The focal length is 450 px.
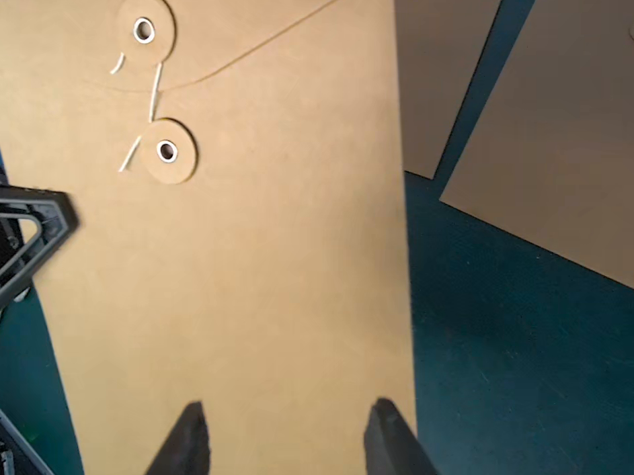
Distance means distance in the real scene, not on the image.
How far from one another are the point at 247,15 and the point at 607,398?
318mm

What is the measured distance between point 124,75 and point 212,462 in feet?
0.526

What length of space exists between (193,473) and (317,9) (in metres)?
0.114

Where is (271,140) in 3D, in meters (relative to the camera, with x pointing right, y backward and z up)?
(-0.016, -0.150, 0.032)

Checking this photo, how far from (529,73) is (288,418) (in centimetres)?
32.5

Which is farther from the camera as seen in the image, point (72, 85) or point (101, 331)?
point (101, 331)

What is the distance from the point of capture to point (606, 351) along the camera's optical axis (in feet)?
1.065

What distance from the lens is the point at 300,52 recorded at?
0.446 ft

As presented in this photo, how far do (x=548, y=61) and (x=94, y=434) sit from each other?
15.80 inches

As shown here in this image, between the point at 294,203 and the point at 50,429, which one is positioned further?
the point at 50,429

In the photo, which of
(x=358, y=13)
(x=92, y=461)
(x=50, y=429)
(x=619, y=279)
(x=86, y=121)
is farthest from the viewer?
(x=50, y=429)

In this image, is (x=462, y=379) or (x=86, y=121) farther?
(x=462, y=379)

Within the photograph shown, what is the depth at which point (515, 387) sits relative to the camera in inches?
13.45

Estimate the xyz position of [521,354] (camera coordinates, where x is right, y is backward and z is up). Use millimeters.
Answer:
(141, -344, -73)

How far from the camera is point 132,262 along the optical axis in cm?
18.8

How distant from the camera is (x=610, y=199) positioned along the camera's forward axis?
33.7 centimetres

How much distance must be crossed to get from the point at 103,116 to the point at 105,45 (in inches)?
1.00

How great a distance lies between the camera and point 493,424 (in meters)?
0.344

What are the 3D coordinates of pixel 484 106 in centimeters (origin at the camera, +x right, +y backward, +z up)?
(14.0, -38.5, 10.6)

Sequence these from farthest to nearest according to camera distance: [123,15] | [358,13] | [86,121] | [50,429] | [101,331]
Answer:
[50,429] → [101,331] → [86,121] → [123,15] → [358,13]

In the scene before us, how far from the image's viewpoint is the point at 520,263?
0.354m

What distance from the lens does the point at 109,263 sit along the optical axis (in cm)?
19.1

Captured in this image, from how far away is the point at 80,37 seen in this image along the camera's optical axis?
15.6 cm
